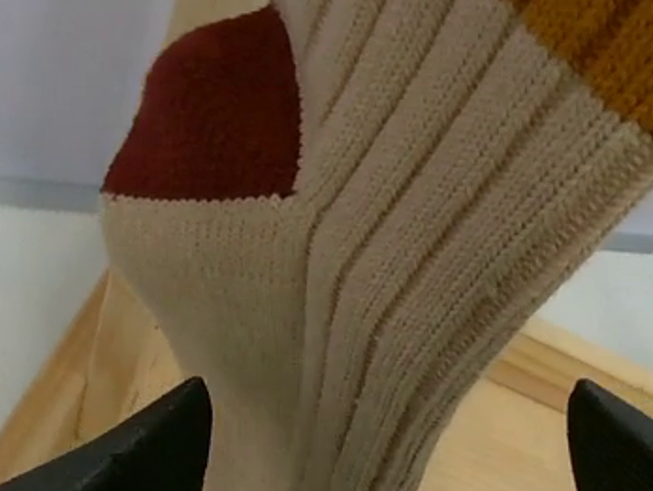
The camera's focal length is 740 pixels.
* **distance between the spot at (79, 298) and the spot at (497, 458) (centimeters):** 23
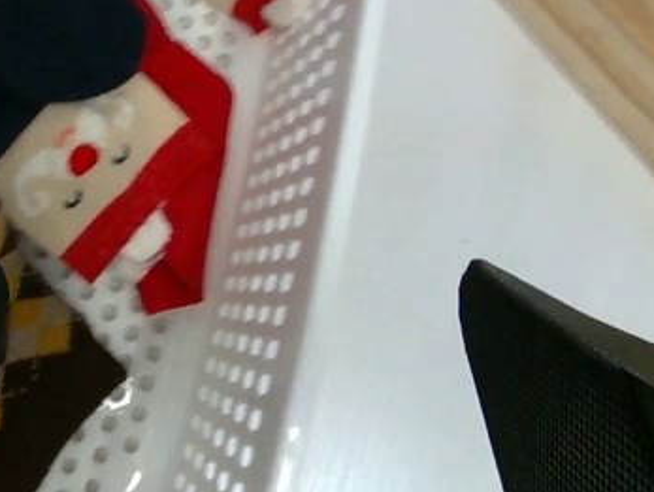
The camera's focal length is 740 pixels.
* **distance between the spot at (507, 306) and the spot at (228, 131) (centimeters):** 19
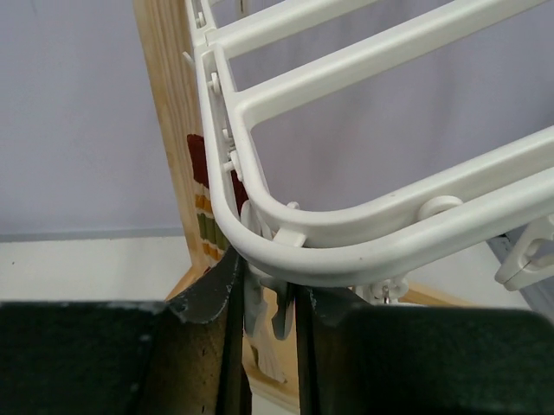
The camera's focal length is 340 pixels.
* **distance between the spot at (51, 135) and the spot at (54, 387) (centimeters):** 60
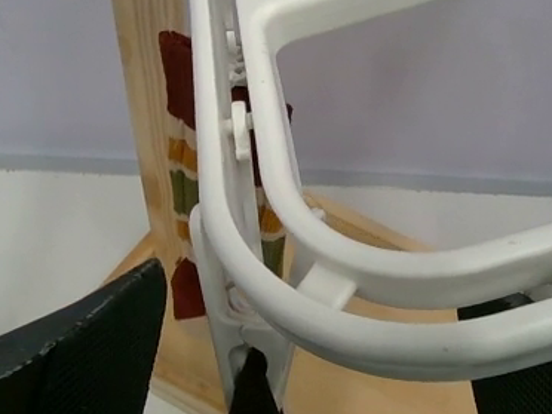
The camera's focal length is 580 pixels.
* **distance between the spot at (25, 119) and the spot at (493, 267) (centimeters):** 62
